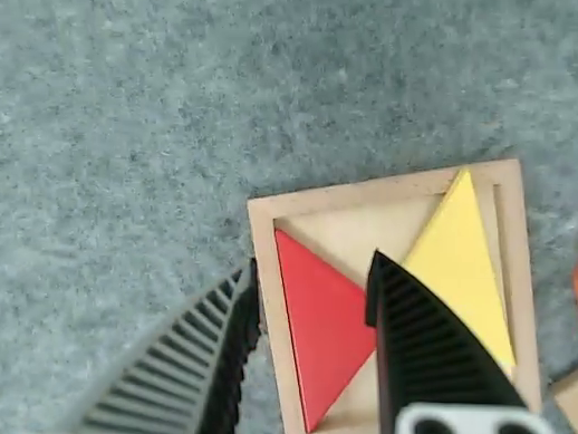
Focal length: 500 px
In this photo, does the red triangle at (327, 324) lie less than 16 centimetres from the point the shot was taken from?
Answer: Nope.
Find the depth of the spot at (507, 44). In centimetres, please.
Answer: I'd estimate 20.1 centimetres.
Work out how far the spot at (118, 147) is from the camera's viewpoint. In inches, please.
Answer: Approximately 8.7 inches.
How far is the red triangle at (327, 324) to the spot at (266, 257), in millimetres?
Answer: Close to 42 millimetres.
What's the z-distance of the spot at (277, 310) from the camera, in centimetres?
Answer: The camera is 23.1 centimetres from the spot at (277, 310).
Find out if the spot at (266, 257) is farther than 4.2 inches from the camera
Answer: Yep.
